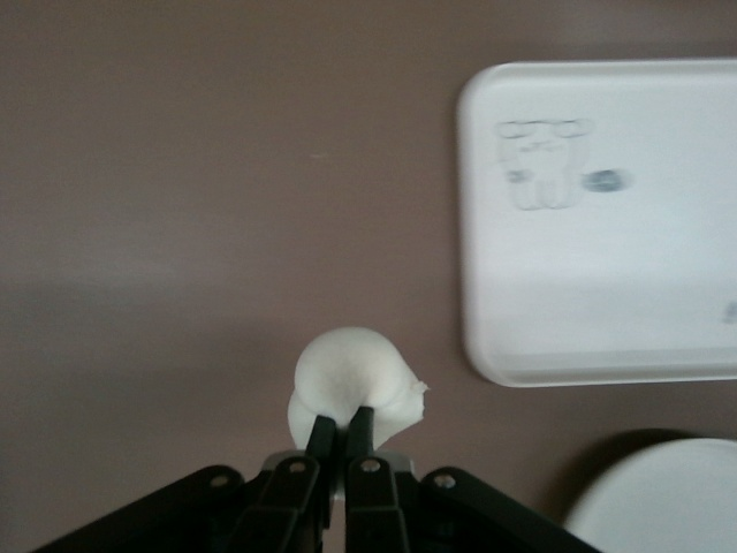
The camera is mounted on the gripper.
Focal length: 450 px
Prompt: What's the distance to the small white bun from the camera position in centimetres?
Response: It's about 16.1 centimeters away.

